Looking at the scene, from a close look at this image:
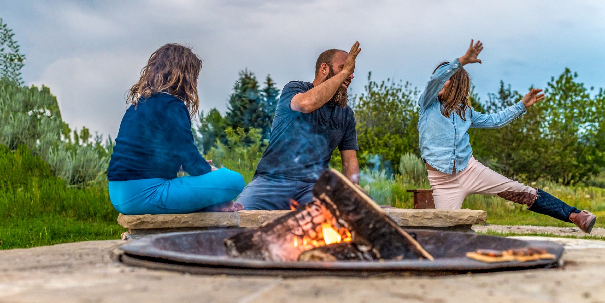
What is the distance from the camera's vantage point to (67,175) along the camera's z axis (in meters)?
6.41

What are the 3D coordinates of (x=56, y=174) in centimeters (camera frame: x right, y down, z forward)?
(-320, 30, 651)

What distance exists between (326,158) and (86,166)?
4.14 metres

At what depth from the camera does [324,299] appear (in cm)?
139

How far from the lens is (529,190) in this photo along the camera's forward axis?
390 centimetres

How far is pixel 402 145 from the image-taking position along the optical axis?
38.2 ft

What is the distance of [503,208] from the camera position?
861cm

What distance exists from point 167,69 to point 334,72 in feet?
4.35

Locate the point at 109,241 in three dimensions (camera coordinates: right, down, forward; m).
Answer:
(-1.12, 0.52, 2.91)

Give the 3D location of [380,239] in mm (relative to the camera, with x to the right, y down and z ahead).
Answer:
(312, 351, 2006)

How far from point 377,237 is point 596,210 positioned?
9227 mm

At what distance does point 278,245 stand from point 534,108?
12873 mm

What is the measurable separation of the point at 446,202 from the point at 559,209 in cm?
85

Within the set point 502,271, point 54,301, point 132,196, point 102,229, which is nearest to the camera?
point 54,301

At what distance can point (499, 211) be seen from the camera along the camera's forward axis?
8.35m

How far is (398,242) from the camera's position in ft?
6.57

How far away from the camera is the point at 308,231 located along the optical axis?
2.23m

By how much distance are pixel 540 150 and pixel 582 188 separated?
167 centimetres

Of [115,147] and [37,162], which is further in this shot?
[37,162]

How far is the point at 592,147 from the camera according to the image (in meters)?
16.6

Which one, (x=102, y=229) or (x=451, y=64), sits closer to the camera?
(x=451, y=64)

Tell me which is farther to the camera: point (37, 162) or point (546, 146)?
point (546, 146)

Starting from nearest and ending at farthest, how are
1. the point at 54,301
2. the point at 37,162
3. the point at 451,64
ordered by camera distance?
the point at 54,301, the point at 451,64, the point at 37,162
